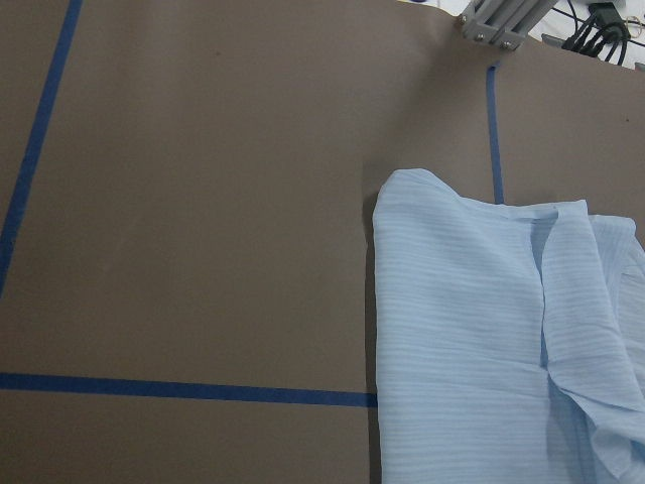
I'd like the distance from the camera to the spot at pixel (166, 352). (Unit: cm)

Maybe 32.5 cm.

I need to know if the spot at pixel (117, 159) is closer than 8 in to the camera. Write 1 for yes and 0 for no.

0

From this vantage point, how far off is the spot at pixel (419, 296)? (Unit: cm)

I'd estimate 39.3 cm.

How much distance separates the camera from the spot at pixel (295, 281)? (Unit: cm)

It's roughly 36.7 cm from the lens.

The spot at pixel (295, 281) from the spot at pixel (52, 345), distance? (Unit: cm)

It comes to 17.1 cm.

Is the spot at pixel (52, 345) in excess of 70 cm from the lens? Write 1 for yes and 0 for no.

0

